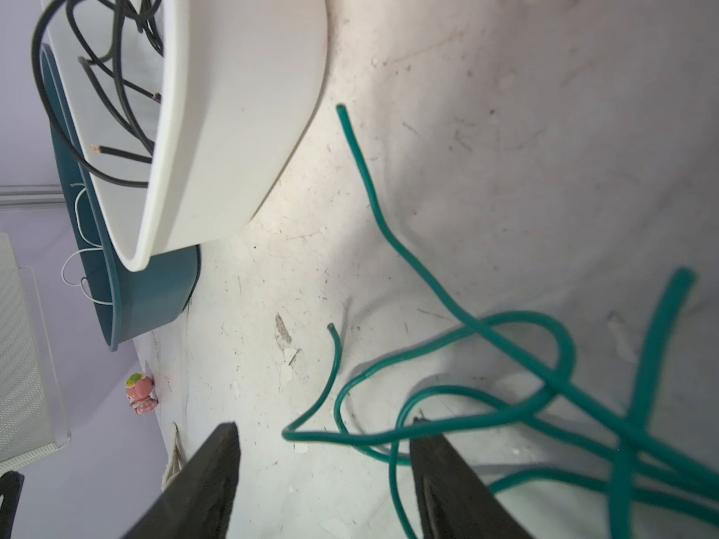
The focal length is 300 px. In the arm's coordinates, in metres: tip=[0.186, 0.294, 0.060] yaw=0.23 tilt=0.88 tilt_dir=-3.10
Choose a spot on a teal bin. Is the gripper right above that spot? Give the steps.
Teal bin: at (149, 294)
Going straight down, the gripper lands at: (401, 371)
Offset right in the picture ≈ -0.187 m
Offset up in the picture ≈ -0.018 m (measured parallel to the ground, though from here the point appears above the landing spot)
Picture right, in the arm's axes = (cos(yaw), sin(yaw)) = (cos(0.23), sin(0.23)) = (0.974, 0.228)
Picture up, in the arm's axes = (-sin(yaw), cos(yaw)) = (-0.228, 0.974)
Move = offset right × picture right + offset up × picture up = -0.187 × (0.974, 0.228) + (-0.018) × (-0.228, 0.974) = (-0.178, -0.060) m
New position = tip + move = (0.186, 0.294) + (-0.178, -0.060) = (0.008, 0.234) m
Distance to move = √((-0.178)² + (-0.060)²) = 0.188 m
Lined up (within 0.02 m)? 0.188 ≥ 0.02, so no
